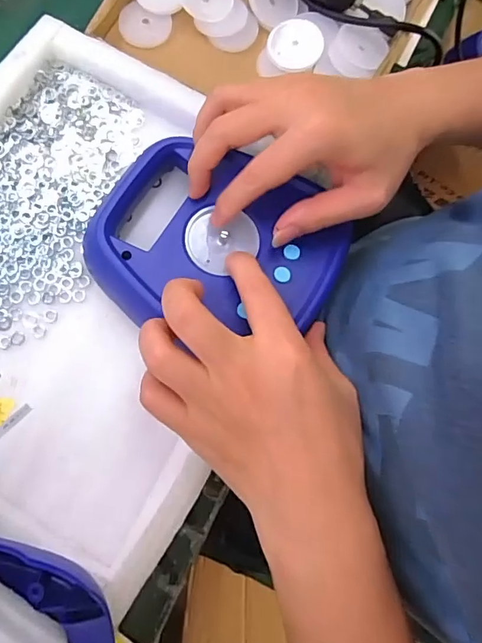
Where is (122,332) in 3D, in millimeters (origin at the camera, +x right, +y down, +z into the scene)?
(-93, 3, 349)

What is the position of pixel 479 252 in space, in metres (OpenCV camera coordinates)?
(0.137, -0.049, 0.313)

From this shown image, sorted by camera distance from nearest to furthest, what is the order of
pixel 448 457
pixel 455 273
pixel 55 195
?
pixel 448 457, pixel 455 273, pixel 55 195

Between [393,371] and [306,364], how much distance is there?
6.0cm

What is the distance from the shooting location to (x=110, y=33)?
1.278 feet

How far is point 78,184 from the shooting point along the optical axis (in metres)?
0.350

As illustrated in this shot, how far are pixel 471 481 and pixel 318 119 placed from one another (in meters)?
0.193

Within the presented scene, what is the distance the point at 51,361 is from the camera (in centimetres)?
33.6

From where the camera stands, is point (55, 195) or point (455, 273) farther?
point (55, 195)

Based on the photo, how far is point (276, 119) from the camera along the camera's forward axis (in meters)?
0.281

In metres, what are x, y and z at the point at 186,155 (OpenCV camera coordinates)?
(-0.044, -0.132, 0.340)

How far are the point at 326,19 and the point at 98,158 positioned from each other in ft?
0.849

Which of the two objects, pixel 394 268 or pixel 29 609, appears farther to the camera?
pixel 394 268

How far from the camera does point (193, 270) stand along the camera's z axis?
32.3 cm

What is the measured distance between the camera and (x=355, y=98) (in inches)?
11.10

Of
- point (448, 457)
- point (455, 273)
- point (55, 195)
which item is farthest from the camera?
point (55, 195)

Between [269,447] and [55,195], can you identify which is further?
[55,195]

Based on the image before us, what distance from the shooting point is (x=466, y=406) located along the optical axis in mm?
255

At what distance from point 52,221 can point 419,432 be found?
0.281m

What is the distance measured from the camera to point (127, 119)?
368 mm

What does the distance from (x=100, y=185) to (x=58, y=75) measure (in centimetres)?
11.0

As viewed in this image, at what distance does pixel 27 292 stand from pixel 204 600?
64.1cm

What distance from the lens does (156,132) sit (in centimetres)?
37.6
